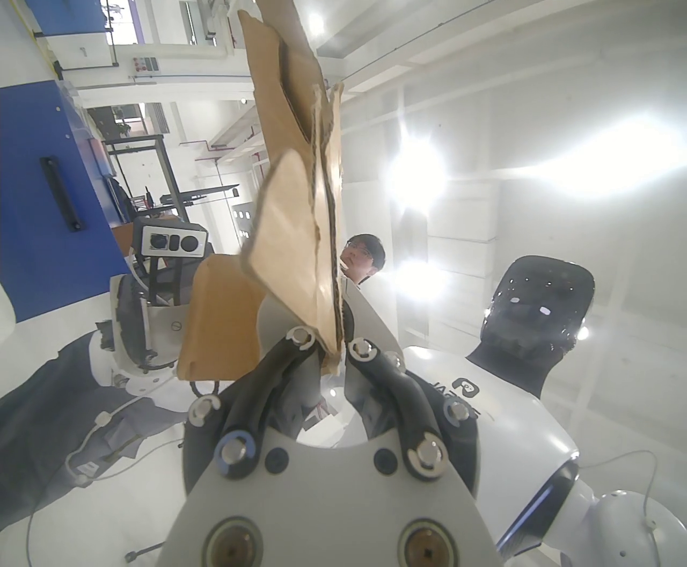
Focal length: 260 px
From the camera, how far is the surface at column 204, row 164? 6.79 m
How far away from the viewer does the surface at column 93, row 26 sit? 3.10 m
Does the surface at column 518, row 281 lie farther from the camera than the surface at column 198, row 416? Yes
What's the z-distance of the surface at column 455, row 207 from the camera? 4.77 m
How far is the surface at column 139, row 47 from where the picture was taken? 3.99 m
